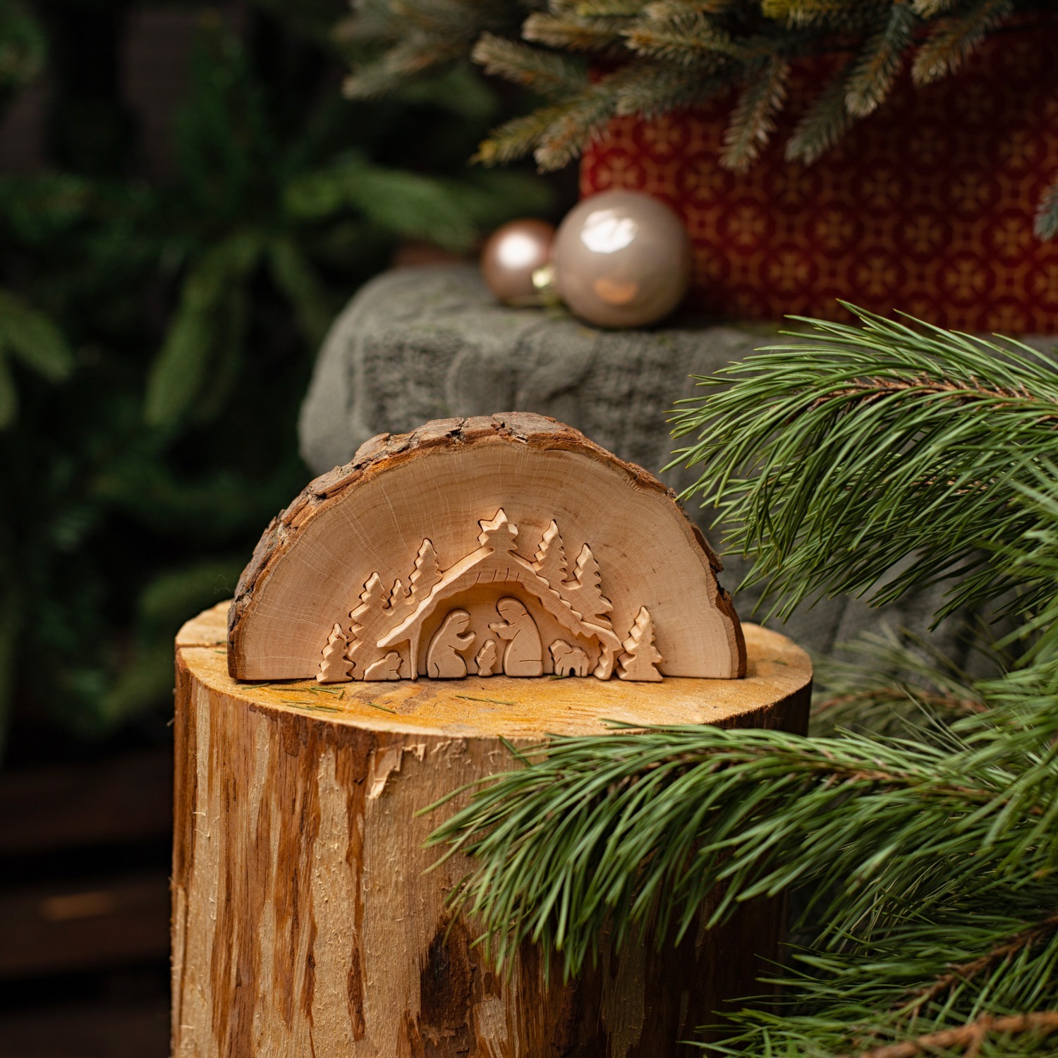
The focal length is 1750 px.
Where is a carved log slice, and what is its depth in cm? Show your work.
Pixel: (478, 562)
Edges: (245, 570), (715, 558)
Apparent span = sqrt((715 - 245)^2 + (570 - 558)^2) = 470 px
True span ≈ 17.2 cm
Depth = focal length * true span / apparent span = 1750 * 17.2 / 470 = 64.0 cm
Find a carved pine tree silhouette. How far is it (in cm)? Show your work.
Pixel: (369, 623)
Edges: (360, 672), (378, 575)
Apparent span = sqrt((378 - 360)^2 + (672 - 575)^2) = 99 px
True span ≈ 3.6 cm
Depth = focal length * true span / apparent span = 1750 * 3.6 / 99 = 63.6 cm
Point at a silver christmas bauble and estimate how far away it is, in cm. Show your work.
Pixel: (621, 259)
Edges: (551, 256), (690, 264)
Apparent span = sqrt((690 - 551)^2 + (264 - 256)^2) = 139 px
True span ≈ 6.7 cm
Depth = focal length * true span / apparent span = 1750 * 6.7 / 139 = 84.4 cm
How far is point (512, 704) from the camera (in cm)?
63.1
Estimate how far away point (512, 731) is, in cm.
60.4
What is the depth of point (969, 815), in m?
0.51
